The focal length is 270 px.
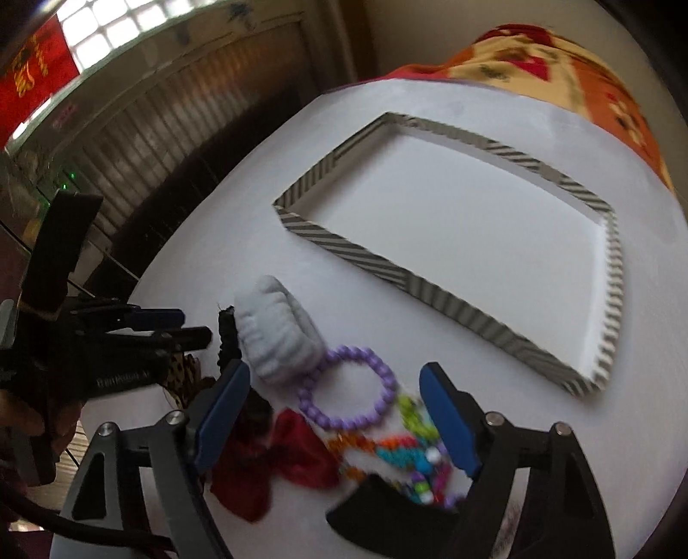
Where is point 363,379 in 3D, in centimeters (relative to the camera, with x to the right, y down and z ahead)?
(2.3, 6.3, 18.6)

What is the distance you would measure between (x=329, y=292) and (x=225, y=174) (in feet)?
1.30

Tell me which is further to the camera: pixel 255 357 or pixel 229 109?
pixel 229 109

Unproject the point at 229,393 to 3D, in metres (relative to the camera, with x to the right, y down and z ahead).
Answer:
(-0.040, 0.039, 0.093)

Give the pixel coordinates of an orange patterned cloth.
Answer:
(559, 60)

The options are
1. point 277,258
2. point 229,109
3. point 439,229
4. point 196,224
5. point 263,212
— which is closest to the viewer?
point 439,229

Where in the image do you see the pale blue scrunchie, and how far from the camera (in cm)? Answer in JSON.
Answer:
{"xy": [275, 331], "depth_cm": 17.5}

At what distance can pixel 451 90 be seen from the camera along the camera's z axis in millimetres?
286

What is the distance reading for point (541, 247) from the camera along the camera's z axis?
19.8 cm

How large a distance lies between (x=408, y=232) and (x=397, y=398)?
14.9 cm

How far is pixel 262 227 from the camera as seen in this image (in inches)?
11.11

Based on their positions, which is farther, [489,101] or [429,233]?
[489,101]

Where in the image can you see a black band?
(387, 512)

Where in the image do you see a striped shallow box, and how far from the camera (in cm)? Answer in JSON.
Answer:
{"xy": [366, 254], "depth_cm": 19.9}

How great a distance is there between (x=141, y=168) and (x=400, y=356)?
45.7cm

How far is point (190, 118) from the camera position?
33.5 centimetres

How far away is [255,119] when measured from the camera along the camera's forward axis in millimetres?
448

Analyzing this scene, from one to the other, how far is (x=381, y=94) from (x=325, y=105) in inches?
4.31

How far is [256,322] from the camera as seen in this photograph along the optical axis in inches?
7.40

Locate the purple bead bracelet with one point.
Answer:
[348,389]

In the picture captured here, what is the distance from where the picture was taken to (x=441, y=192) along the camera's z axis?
252mm

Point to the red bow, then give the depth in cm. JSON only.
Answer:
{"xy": [275, 456], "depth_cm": 15.4}

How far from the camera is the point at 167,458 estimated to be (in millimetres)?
52
